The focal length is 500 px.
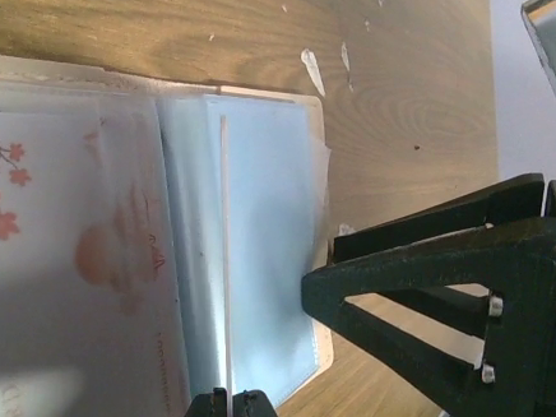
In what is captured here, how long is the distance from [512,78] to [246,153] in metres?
0.521

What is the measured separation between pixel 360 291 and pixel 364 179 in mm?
94

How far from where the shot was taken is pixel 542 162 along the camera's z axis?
1.886ft

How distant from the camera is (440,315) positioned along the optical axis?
0.646ft

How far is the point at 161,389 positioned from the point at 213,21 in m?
0.108

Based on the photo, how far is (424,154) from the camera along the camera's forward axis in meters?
0.331

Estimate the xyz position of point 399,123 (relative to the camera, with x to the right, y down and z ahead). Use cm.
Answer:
(6.8, -4.7, 29.3)

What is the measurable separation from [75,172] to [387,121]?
0.661 feet

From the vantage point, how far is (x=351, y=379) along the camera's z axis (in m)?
0.222

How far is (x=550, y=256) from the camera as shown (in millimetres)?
126

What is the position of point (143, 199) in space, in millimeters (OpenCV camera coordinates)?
(-34, -2, 123)

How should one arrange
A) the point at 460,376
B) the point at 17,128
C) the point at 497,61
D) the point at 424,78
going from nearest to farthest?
the point at 17,128 < the point at 460,376 < the point at 424,78 < the point at 497,61

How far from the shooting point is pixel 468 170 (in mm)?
435

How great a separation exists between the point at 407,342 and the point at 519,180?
0.074 meters

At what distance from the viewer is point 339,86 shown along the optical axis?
0.750 feet

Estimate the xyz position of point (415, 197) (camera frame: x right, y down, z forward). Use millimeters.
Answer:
(82, -6, 312)

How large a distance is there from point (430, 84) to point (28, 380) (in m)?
0.318

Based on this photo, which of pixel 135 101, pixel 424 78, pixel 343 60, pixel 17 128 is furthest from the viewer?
pixel 424 78

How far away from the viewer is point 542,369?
13.2 centimetres

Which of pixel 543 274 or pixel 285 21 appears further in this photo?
pixel 285 21

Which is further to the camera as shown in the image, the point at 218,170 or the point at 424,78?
the point at 424,78

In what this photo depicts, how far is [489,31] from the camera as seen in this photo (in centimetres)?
53.9
